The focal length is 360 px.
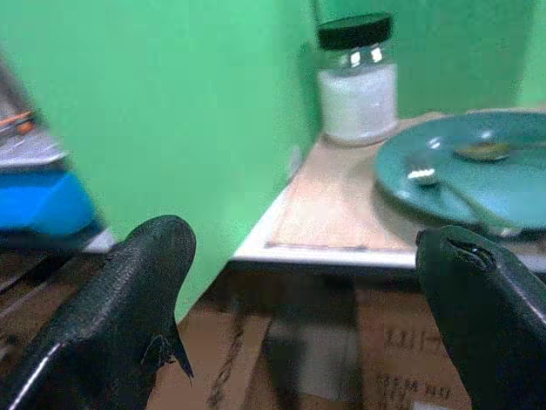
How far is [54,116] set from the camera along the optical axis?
0.19 m

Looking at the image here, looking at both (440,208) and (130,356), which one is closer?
(130,356)

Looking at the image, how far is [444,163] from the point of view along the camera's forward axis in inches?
15.50

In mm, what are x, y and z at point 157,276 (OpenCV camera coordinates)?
(-25, 15, 76)

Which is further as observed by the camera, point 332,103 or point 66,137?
point 332,103

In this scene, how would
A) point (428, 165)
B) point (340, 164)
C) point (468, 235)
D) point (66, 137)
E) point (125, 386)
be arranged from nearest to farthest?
point (125, 386)
point (468, 235)
point (66, 137)
point (428, 165)
point (340, 164)

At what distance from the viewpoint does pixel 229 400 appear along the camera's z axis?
431 millimetres

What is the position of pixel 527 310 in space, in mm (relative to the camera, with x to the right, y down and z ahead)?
(45, 19, 62)

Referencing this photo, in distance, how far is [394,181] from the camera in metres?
0.35

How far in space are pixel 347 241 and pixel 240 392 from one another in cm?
24.8

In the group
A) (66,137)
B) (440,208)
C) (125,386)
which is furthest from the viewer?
(440,208)

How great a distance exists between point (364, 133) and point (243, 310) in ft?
1.03

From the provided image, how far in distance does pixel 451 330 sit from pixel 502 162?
36.3 centimetres

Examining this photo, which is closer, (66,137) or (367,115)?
(66,137)

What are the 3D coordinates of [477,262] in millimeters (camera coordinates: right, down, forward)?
(44, 12, 75)

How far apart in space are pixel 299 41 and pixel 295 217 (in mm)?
246

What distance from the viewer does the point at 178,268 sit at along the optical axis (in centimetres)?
8.8

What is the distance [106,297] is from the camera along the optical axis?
0.06 metres

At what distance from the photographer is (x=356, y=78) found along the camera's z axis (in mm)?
449

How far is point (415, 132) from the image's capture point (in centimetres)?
43.2

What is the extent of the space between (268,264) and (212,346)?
8.72 inches

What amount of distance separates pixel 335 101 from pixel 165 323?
0.44 meters

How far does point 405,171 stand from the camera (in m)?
0.38
